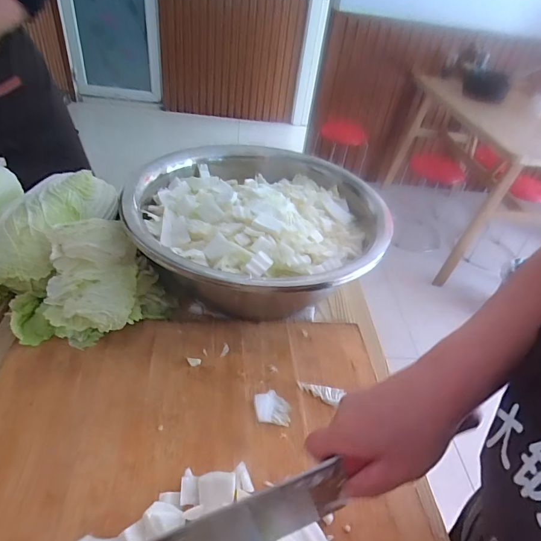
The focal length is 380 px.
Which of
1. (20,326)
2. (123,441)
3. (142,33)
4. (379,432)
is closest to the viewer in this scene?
(379,432)

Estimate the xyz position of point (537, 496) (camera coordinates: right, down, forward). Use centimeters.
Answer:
(12.6, 10.7, 18.1)

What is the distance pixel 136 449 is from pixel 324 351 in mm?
291

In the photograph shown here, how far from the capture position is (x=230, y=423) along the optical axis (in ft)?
1.539

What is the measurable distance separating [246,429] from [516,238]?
2232mm

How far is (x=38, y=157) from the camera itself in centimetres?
89.9

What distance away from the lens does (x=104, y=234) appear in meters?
0.543

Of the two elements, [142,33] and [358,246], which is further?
[142,33]

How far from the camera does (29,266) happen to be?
519 mm

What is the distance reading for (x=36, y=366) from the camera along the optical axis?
49.4 centimetres

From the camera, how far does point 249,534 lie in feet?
1.042

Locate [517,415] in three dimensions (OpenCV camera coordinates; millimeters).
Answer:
(134, 79, 208)

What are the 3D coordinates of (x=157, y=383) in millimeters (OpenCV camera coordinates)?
(-148, 148, 499)

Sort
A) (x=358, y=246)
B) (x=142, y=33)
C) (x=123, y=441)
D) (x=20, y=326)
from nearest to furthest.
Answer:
(x=123, y=441)
(x=20, y=326)
(x=358, y=246)
(x=142, y=33)

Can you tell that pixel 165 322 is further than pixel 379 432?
Yes

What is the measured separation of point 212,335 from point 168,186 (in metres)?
0.290

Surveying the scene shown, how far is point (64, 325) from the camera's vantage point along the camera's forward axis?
20.06 inches

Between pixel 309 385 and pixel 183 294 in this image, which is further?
pixel 183 294

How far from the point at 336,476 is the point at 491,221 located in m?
2.274

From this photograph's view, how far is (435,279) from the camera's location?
2.279 m

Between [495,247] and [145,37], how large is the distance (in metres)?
2.423

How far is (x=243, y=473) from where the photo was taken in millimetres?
421

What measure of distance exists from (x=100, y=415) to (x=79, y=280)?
0.180m
